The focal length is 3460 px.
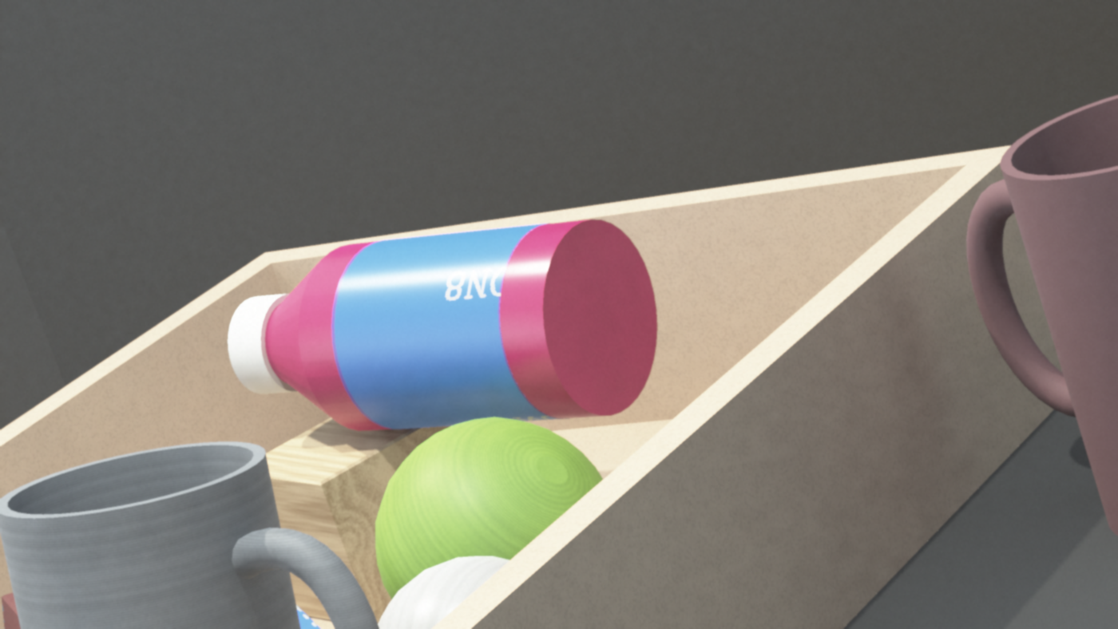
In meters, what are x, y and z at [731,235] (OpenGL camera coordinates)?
(0.054, 0.025, -1.081)

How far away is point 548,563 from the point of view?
82.2 cm

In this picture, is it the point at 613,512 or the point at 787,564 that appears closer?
the point at 613,512

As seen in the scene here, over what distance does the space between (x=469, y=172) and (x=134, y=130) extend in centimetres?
17.9

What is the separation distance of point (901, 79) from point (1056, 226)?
537 mm

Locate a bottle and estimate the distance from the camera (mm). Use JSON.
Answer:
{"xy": [459, 328], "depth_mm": 982}

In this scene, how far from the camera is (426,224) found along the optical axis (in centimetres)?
155.8

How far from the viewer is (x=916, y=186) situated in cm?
103.7

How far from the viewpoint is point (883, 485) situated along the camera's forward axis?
3.105ft

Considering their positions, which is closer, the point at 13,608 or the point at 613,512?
the point at 613,512

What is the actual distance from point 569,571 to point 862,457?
0.14 meters

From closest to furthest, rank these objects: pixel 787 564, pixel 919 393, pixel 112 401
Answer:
pixel 787 564
pixel 919 393
pixel 112 401

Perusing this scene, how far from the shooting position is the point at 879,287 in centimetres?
95.5

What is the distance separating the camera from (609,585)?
84.1 centimetres

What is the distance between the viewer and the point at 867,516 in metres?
0.94

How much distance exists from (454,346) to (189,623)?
184 mm

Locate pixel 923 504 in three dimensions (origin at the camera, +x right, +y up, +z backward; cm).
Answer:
(10.1, -5.3, -96.2)

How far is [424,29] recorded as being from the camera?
4.973ft
